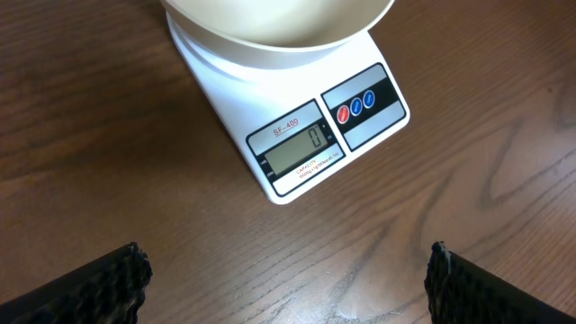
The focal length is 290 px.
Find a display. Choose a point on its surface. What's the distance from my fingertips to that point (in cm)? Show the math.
Where the fingertips would meet: at (287, 265), depth ≈ 9.5 cm
Display: at (309, 142), depth ≈ 23.7 cm
Forward = object depth - fingertip depth = 23.7 - 9.5 = 14.2 cm
Right of the fingertips ≈ 1.6 cm
Down from the fingertips ≈ -5.0 cm
Total distance = √(forward² + right² + down²) = √(14.2² + 1.6² + (-5.0)²) = 15.1 cm
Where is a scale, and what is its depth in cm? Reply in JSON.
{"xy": [309, 113], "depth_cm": 23.7}
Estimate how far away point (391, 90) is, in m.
0.258
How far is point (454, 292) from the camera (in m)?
0.082
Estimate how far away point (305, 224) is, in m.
0.244
